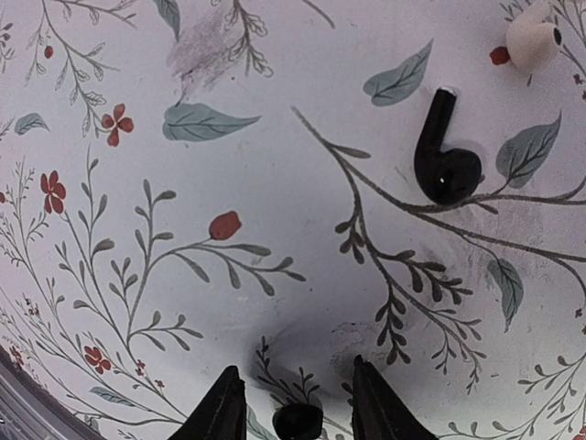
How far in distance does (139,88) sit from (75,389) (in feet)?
0.508

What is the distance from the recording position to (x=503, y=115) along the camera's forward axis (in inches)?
2.93

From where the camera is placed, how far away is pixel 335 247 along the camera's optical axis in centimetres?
8.9

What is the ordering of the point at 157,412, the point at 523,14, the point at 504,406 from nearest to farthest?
the point at 523,14 → the point at 504,406 → the point at 157,412

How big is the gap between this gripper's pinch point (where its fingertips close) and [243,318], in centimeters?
2.7

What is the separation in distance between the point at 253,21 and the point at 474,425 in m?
0.165

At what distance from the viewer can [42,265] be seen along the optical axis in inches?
4.40

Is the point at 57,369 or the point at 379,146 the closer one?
the point at 379,146

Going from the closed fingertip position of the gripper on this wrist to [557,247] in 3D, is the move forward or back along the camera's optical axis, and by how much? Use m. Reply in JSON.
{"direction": "back", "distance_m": 0.017}

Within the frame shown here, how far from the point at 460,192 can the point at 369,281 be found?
0.036 m

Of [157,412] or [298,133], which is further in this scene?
[157,412]

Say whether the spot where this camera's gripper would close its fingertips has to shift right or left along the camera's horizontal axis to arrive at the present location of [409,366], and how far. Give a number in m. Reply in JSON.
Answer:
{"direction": "right", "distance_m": 0.037}

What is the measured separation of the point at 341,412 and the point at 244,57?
12.3 centimetres

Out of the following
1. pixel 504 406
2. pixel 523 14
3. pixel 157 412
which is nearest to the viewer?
pixel 523 14

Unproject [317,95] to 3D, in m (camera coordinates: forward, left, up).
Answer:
(0.083, -0.006, 0.034)

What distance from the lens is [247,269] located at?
0.094 m

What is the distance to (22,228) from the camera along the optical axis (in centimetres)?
11.1

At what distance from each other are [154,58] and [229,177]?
5.0 centimetres

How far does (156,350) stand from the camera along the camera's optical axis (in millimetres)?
106

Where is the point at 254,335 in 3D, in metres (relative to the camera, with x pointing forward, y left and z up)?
(0.097, 0.013, -0.038)

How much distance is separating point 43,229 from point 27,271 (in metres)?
0.031

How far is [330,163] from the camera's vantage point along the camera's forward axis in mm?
85

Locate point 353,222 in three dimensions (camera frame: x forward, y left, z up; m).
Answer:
(0.087, -0.017, -0.001)

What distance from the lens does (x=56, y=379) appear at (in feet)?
0.411

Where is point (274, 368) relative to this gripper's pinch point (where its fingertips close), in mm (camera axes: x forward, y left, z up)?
(5, 8, 1)

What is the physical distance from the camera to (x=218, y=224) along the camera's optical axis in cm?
9.3
